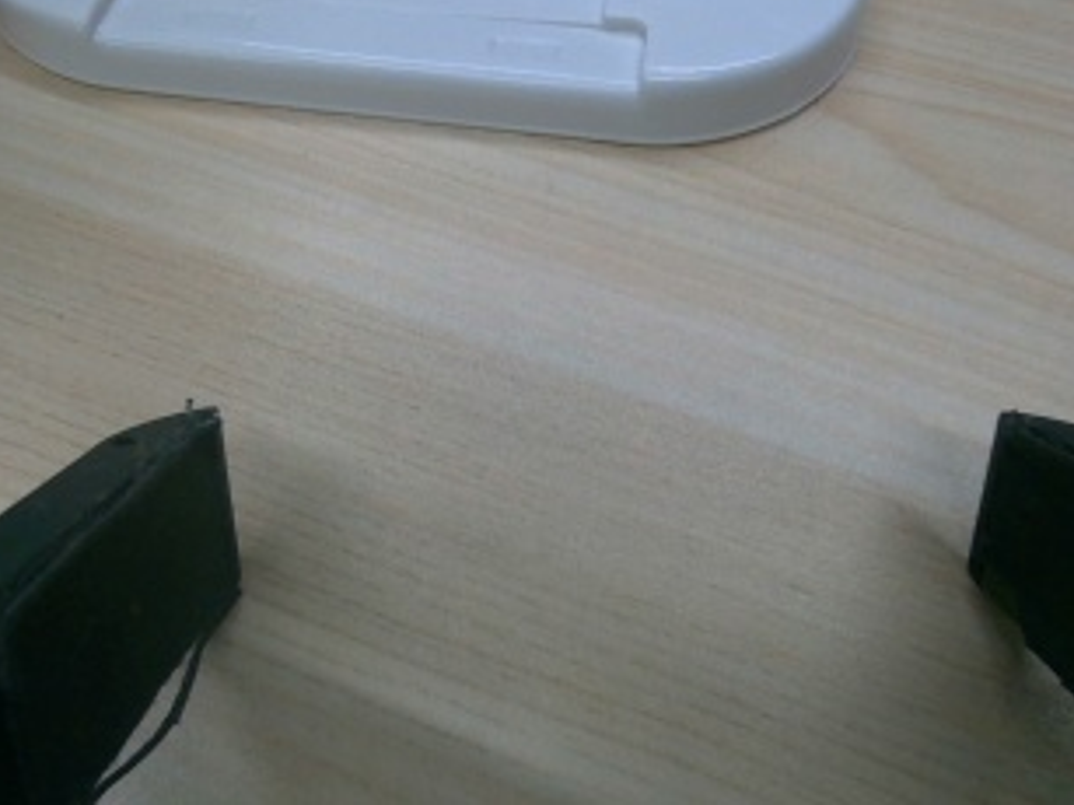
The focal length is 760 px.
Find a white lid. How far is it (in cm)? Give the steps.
Pixel: (631, 54)
Edge pixels: (26, 54), (851, 54)
Size in pixels = 851 - 26 = 825 px
True size ≈ 14.7 cm
Distance = focal length · true size / size in pixels = 760 · 14.7 / 825 = 13.5 cm
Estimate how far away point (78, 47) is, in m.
0.131
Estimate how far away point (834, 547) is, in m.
0.099
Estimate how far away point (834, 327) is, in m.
0.114
